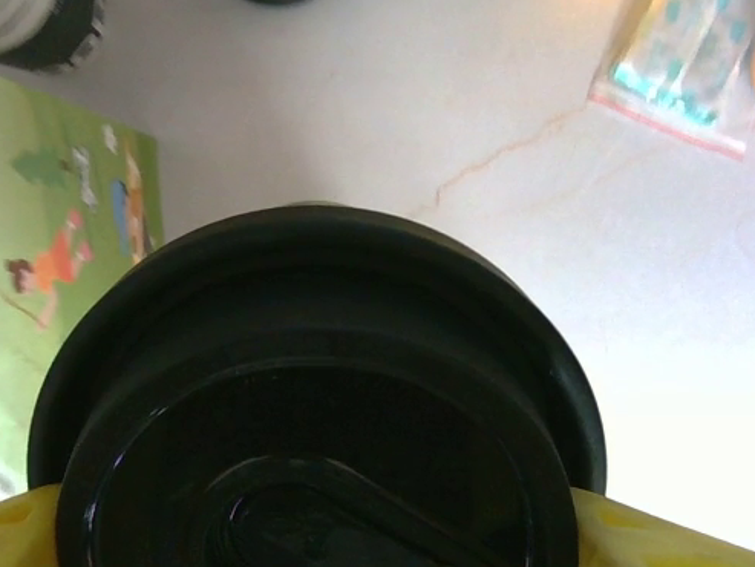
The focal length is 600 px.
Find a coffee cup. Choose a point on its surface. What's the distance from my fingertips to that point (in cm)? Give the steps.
Where the fingertips would meet: at (315, 521), depth ≈ 9.4 cm
Coffee cup: at (317, 445), depth ≈ 8.2 cm
Forward = object depth − fingertip depth = 8.2 − 9.4 = -1.2 cm
Right of the fingertips ≈ 0.0 cm
Down from the fingertips ≈ -1.5 cm
Straight-line distance = √(forward² + right² + down²) = √((-1.2)² + 0.0² + (-1.5)²) = 1.9 cm
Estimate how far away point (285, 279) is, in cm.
8.3
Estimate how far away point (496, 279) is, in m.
0.09
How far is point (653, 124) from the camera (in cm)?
34.8
